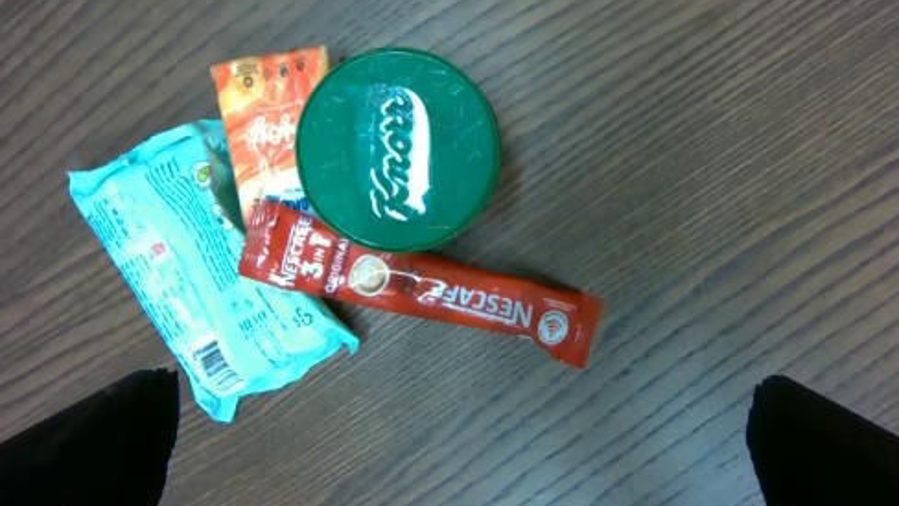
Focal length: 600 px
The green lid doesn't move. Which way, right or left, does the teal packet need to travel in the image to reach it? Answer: right
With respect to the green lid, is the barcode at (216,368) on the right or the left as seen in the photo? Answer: left
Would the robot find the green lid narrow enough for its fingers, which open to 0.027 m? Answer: No.
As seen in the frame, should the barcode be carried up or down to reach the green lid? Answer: up
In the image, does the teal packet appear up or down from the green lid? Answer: down
